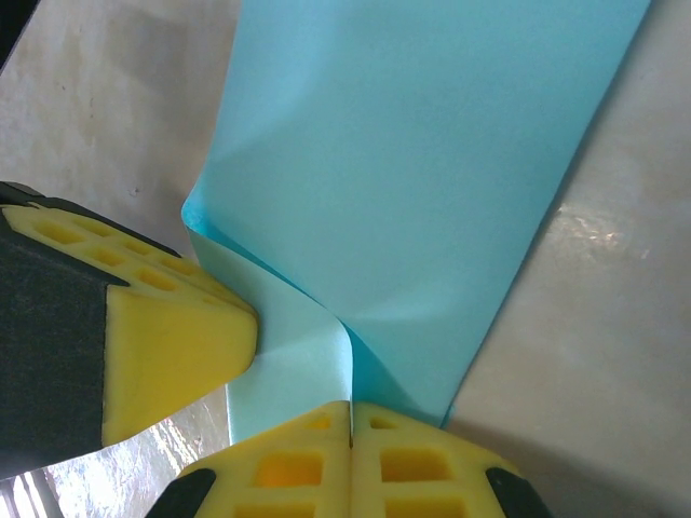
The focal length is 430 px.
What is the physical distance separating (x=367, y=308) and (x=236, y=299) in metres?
0.042

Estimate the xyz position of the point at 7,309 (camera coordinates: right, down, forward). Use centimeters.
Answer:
(-6.5, 0.9, 8.1)

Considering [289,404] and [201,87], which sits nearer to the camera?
[289,404]

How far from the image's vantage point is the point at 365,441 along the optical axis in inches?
2.84

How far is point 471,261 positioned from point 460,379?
0.022 m

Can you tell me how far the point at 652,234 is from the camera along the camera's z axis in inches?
2.43

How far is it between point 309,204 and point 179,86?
7.4 cm

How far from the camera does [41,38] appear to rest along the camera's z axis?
22.4 centimetres

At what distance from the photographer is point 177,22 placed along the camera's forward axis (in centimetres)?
14.1

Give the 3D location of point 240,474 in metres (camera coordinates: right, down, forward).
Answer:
(-0.016, 0.031, 0.063)

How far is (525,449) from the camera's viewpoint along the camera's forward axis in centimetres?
7.3

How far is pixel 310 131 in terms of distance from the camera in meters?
0.104

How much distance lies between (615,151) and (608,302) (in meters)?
0.023

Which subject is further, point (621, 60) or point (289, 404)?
point (289, 404)

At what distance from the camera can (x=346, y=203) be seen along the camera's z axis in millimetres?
97

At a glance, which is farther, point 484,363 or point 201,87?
point 201,87

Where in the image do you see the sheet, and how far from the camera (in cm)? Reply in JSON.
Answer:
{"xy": [421, 162], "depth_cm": 8.5}

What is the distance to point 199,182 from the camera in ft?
0.438
